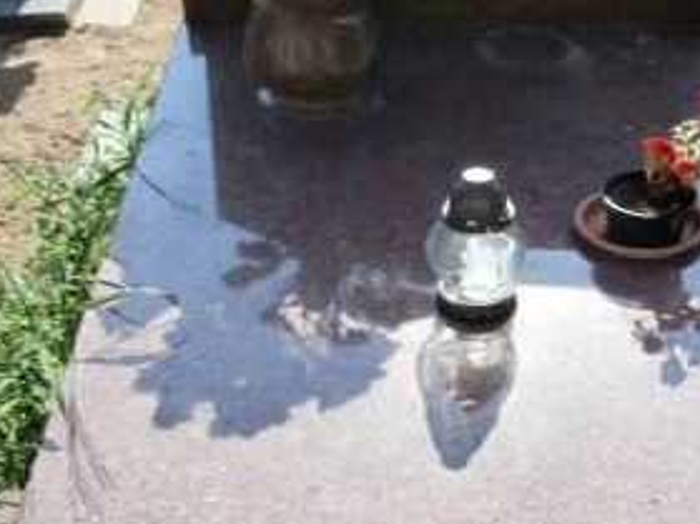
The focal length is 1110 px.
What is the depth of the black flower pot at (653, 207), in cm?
130.5
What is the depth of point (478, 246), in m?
1.191
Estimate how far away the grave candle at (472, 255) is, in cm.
124.3
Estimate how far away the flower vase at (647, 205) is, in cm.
130.5
